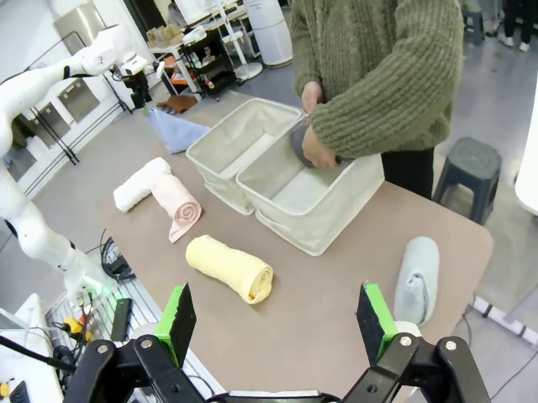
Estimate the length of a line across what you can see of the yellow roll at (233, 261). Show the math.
Real size ≈ 7.5 cm
Endpoints: (221, 281), (240, 251)
Apparent size = √((240 - 221)² + (281 - 251)²) = 36 px
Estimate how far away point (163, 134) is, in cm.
103.0
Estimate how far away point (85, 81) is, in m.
3.41
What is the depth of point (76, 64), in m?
0.74
